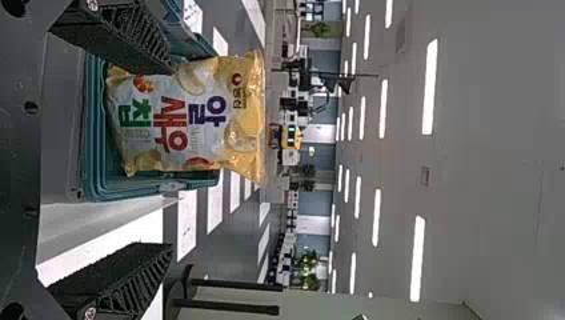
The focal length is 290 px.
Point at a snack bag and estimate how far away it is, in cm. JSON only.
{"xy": [187, 116], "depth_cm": 39.8}
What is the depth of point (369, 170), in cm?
740.6
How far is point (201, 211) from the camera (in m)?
2.977
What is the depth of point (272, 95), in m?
7.365
